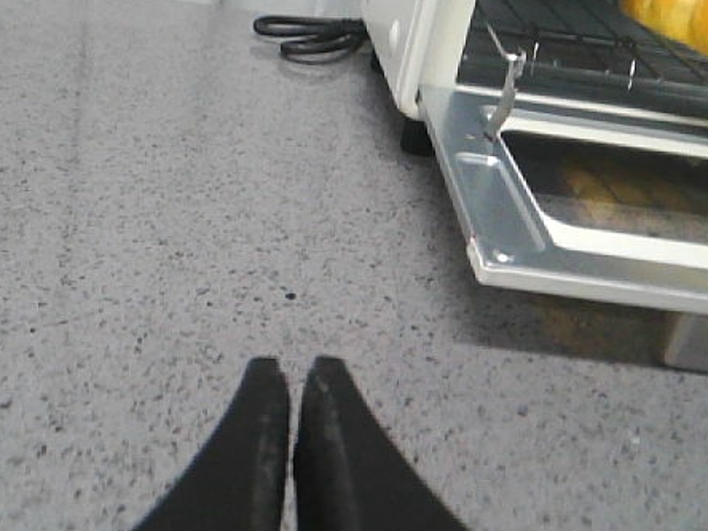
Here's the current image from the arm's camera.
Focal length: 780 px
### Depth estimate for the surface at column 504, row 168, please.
31.8 centimeters

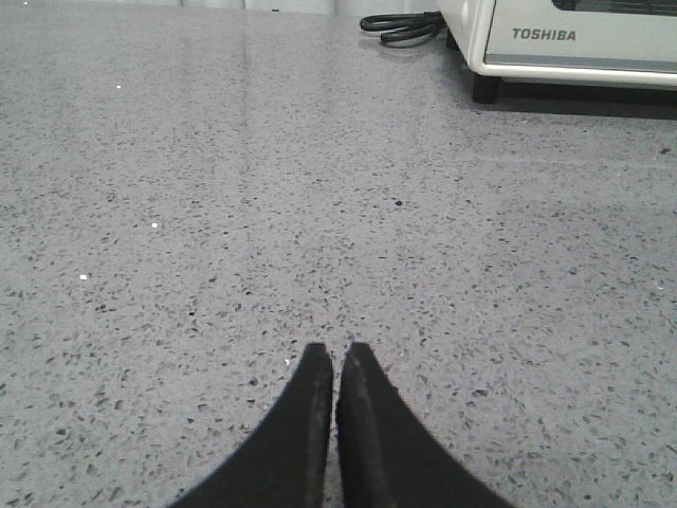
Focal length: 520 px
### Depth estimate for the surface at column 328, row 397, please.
9.4 centimeters

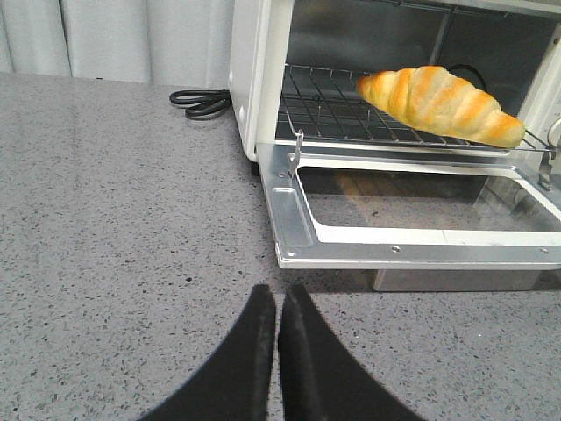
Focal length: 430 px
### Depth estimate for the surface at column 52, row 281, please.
28.1 centimeters

